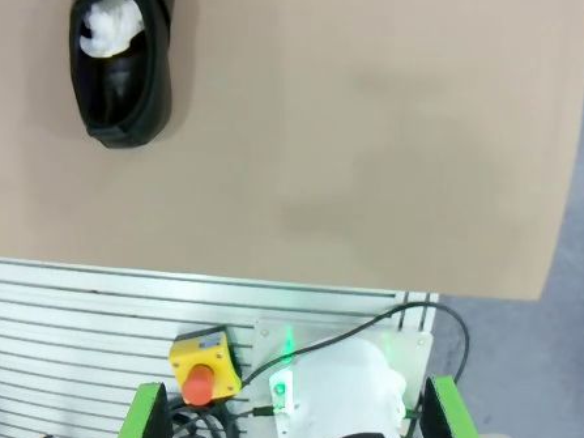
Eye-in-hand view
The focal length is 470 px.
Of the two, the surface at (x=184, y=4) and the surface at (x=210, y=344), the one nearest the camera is the surface at (x=184, y=4).
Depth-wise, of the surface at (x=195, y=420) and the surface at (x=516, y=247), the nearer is the surface at (x=516, y=247).
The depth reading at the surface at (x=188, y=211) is 16.8 inches.
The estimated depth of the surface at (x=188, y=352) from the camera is 22.1 inches.
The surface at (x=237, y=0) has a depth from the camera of 14.9 inches.
